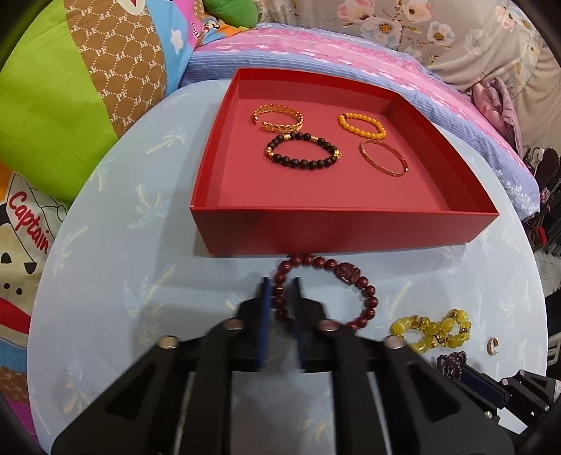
Question: I'd like the distance from the camera to the red tray at (343, 229).
(A) 16.2 cm
(B) 23.3 cm
(C) 33.6 cm
(D) 11.2 cm
Answer: (D) 11.2 cm

Question: Give me the range from the camera to the gold cuff at (278, 117).
(A) 158.9 cm
(B) 23.4 cm
(C) 84.0 cm
(D) 44.4 cm
Answer: (B) 23.4 cm

Question: camera to pixel (334, 318) distance pls
(A) 11.9 cm
(B) 7.8 cm
Answer: (A) 11.9 cm

Question: How far from the camera would you say pixel (282, 198) is?
(A) 10.5 cm
(B) 25.2 cm
(C) 16.3 cm
(D) 39.1 cm
Answer: (C) 16.3 cm

Question: Estimate the distance that separates the red tray at (343, 229) and the gold cuff at (278, 117).
(A) 41.3 cm
(B) 18.4 cm
(C) 27.6 cm
Answer: (B) 18.4 cm

Question: Which one is farther, camera-wise: pixel (382, 75) or pixel (221, 118)?
(A) pixel (221, 118)
(B) pixel (382, 75)
Answer: (B) pixel (382, 75)

Question: How far from the camera would you say pixel (141, 170) is?
(A) 2.2 cm
(B) 8.6 cm
(C) 4.4 cm
(D) 16.9 cm
Answer: (D) 16.9 cm

Question: Estimate how far pixel (334, 318) lies from pixel (282, 198) in the physical scene.
(A) 5.8 cm
(B) 9.3 cm
(C) 2.2 cm
(D) 3.6 cm
Answer: (B) 9.3 cm

